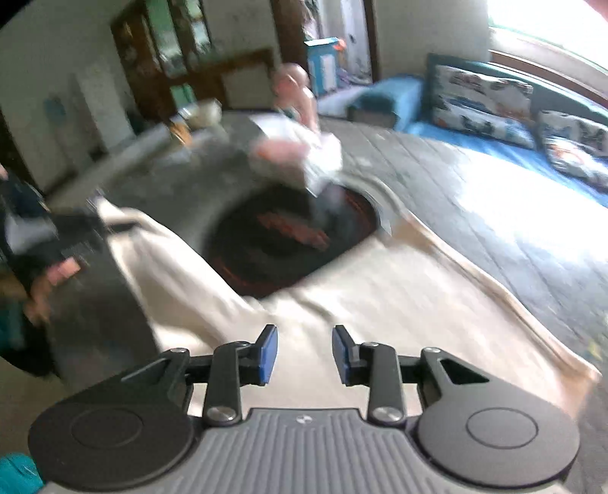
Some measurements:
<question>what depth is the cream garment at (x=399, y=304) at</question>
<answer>Relative to the camera, the cream garment at (x=399, y=304) sits at a depth of 0.246 m.</answer>
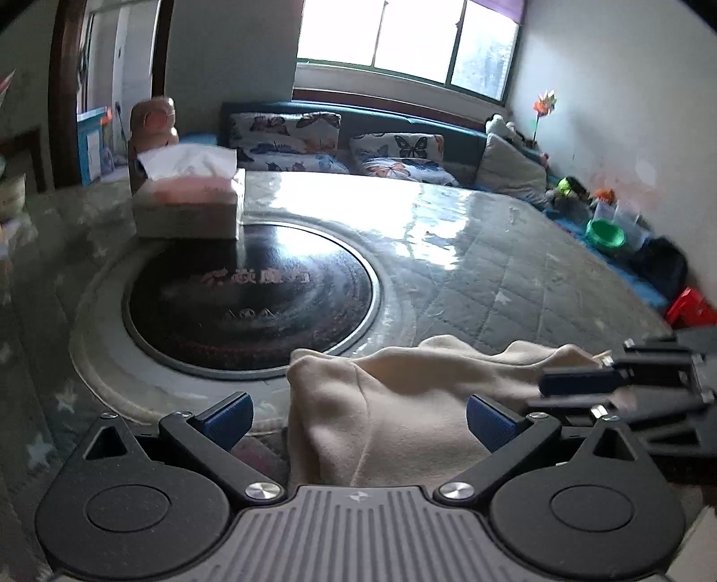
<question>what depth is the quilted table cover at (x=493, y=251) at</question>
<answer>Relative to the camera, the quilted table cover at (x=493, y=251) sits at a depth of 0.406 m.</answer>
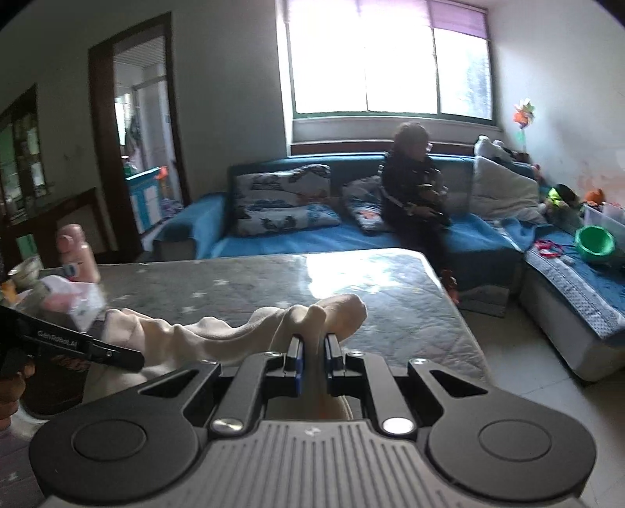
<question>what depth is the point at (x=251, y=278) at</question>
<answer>Relative to the camera, the point at (x=251, y=278) sits at a depth of 0.508 m.</answer>
